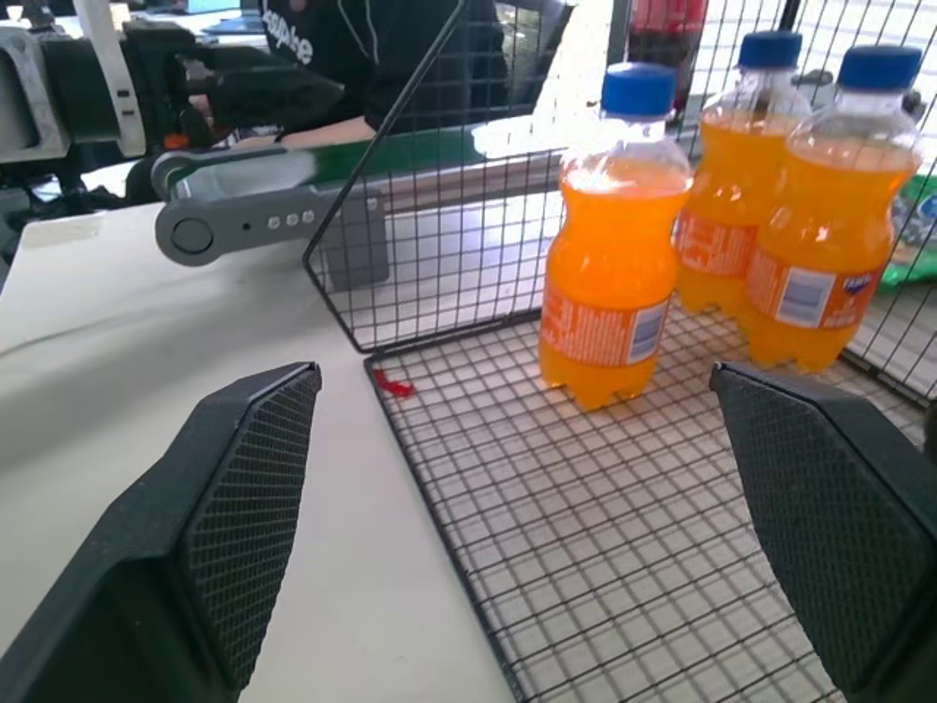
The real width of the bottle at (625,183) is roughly 5.0 centimeters.
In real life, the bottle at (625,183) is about 16.3 centimeters long.
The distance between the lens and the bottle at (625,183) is 24.2 centimeters.
